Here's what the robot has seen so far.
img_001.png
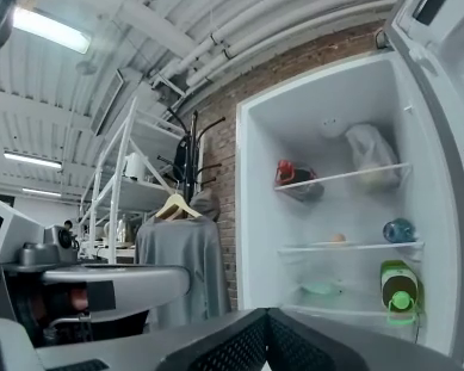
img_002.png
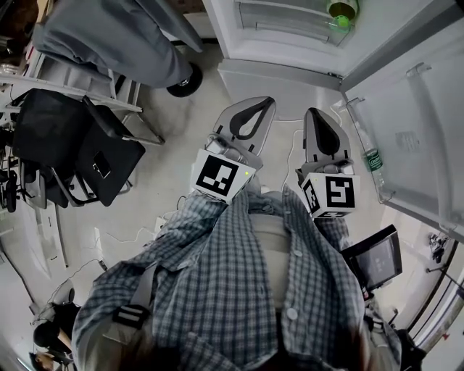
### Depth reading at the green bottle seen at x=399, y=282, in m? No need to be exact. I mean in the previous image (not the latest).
0.26 m.

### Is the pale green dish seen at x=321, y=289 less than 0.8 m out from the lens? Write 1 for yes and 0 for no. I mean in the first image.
1

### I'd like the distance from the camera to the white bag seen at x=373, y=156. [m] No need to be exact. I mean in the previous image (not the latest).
0.47 m.

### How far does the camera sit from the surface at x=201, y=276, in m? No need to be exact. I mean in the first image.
0.63 m.

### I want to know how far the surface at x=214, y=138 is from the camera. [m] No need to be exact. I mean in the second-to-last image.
1.60 m.

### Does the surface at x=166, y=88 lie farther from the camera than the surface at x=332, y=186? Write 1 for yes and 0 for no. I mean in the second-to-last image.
1

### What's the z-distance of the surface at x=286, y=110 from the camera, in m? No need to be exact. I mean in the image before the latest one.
0.54 m.

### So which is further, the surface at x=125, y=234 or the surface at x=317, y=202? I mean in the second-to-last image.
The surface at x=125, y=234.

